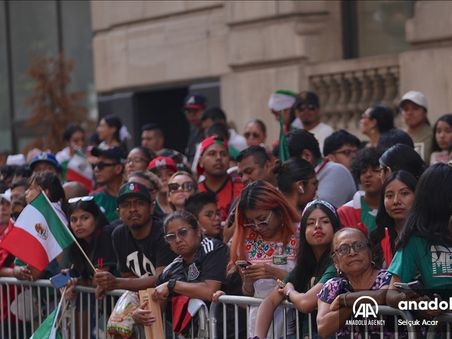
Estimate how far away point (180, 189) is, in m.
16.266
